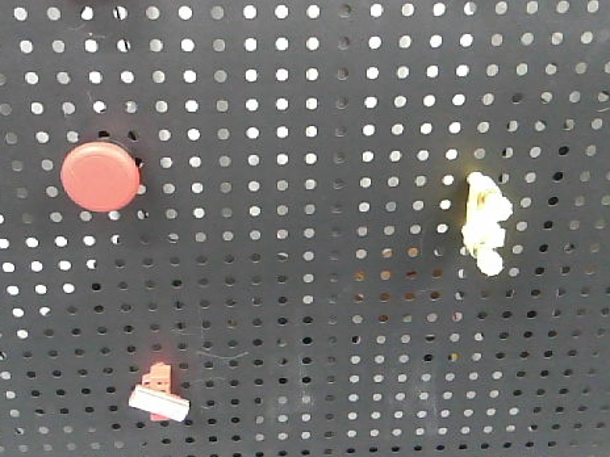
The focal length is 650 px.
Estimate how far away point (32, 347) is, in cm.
40.1
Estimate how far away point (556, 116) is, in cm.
35.8
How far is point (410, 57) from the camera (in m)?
0.335
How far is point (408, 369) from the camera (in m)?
0.425
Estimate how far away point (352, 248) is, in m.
0.384
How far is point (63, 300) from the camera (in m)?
0.387
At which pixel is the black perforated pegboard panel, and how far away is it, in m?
(305, 100), 0.342 m
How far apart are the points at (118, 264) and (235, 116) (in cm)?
11.3
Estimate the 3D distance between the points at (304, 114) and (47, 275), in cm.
17.7
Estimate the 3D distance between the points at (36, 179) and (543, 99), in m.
0.279
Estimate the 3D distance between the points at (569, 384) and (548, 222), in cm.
12.7
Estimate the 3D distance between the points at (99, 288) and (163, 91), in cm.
12.7
